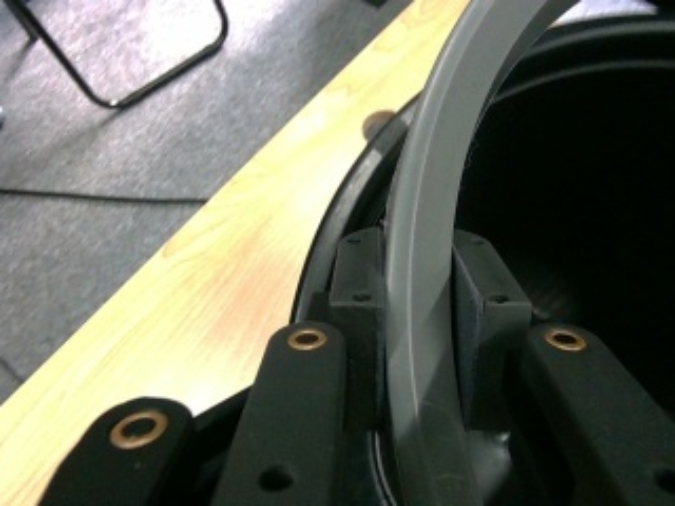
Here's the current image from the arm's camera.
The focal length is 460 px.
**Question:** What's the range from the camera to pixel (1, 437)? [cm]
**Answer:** 36.7 cm

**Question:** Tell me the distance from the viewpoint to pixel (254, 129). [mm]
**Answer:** 1202 mm

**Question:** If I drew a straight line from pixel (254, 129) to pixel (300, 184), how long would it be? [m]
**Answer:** 0.819 m

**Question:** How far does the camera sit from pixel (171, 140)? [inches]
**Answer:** 47.3 in

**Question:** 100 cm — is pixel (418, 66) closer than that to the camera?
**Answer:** Yes

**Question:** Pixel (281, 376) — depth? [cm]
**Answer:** 6.5 cm

